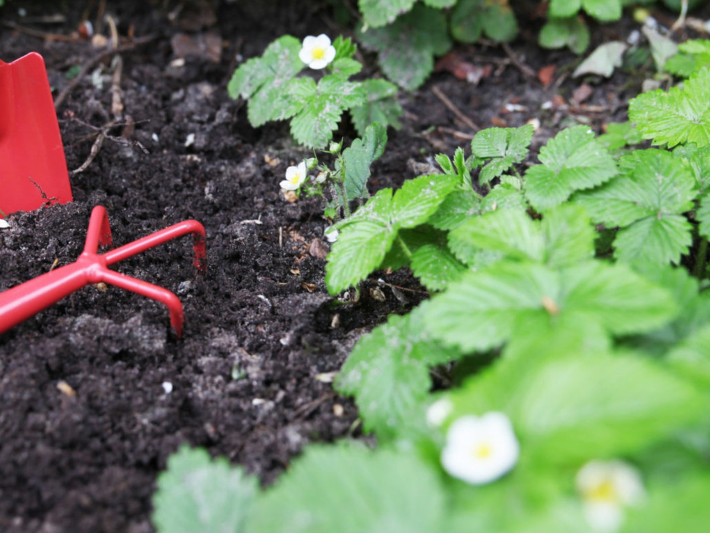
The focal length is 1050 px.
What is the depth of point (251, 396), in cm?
45.0
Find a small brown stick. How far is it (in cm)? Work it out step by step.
Pixel: (115, 115)
Edges: (82, 172), (110, 16)
Span in the image = √((110 - 82)² + (172 - 16)²) = 158 px
Real span ≈ 8.8 cm
Distance = focal length · real span / span in the image = 1050 · 8.8 / 158 = 58.5 cm
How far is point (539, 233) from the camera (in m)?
0.413
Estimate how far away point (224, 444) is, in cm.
42.9
